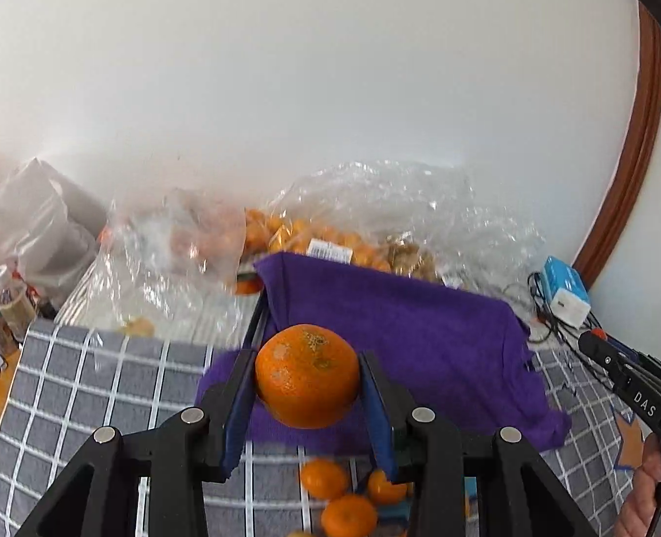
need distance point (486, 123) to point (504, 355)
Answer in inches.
Roughly 13.7 inches

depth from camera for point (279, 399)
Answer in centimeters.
Roughly 9.5 centimeters

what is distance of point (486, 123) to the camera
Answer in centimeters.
Roughly 39.9 centimeters

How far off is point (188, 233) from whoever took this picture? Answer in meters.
Roughly 0.309 meters

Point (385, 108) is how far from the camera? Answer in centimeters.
Roughly 38.8 centimeters

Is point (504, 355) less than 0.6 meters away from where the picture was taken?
Yep

